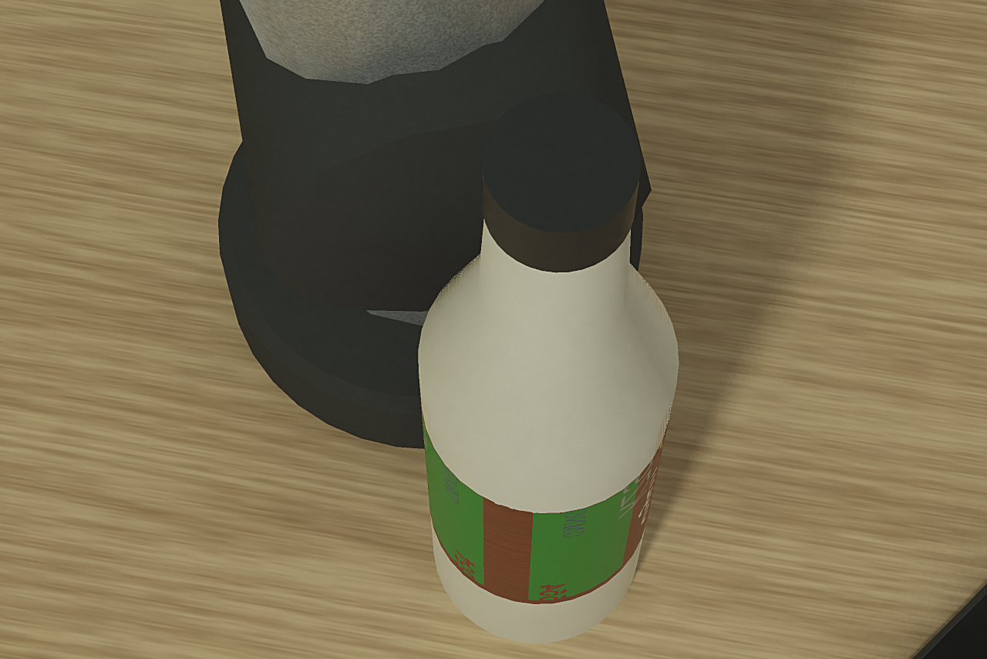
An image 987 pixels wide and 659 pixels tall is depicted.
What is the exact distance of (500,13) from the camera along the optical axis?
45.2cm

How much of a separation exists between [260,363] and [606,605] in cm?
12.8

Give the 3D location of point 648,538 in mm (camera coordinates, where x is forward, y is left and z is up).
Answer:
(593, -45, -61)

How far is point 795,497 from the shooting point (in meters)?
0.598

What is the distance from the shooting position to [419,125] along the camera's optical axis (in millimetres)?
449

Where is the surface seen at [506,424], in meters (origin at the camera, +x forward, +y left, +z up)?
(0.443, -0.003, -0.021)

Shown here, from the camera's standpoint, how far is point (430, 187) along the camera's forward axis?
47.3 cm

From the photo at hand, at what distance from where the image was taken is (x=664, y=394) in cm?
45.7

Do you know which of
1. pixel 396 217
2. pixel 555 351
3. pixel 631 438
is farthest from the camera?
pixel 396 217

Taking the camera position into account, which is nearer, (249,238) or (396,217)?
(396,217)

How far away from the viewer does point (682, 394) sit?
0.611 meters

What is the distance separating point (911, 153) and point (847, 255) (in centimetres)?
4.3

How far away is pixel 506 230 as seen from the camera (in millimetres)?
383

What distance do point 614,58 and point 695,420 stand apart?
0.152 m

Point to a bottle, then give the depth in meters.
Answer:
(547, 380), 0.430 meters

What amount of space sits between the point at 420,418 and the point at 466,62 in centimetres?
14.9

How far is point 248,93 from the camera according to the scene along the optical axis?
48.7cm

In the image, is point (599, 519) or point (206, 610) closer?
point (599, 519)
